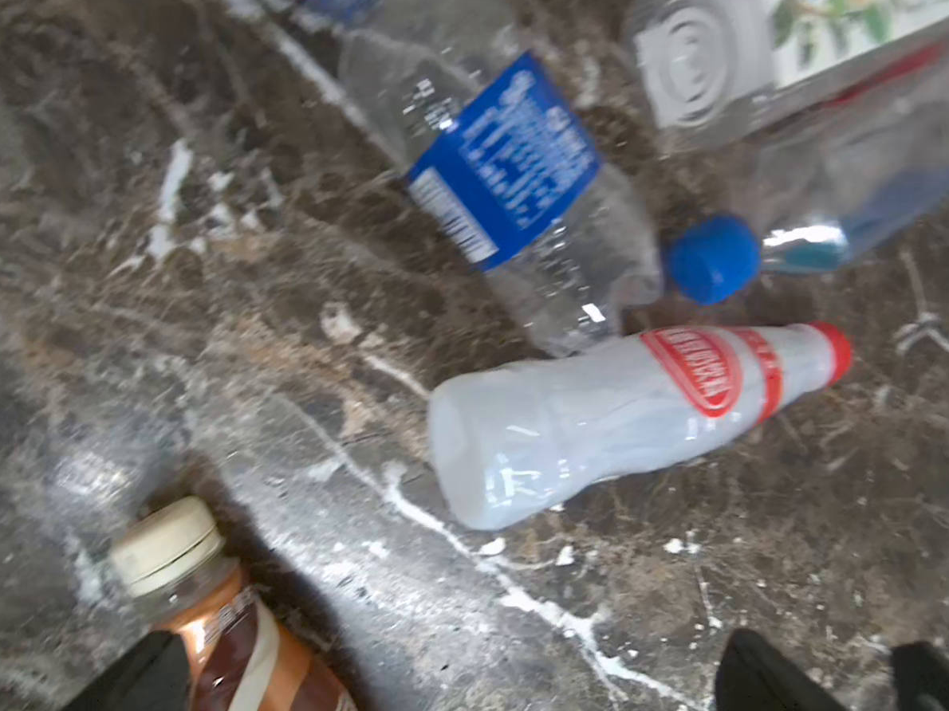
(1) Moving the cap at x=164, y=547 only sideways to close the gap with the Pocari Sweat bottle at x=542, y=215, does it go left or right? Format: JSON
Solution: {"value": "right"}
(2) A tray lid slides in from the camera's right side. Which is hidden first: the Pocari Sweat bottle at x=542, y=215 or the cap at x=164, y=547? Format: JSON
Solution: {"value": "the Pocari Sweat bottle"}
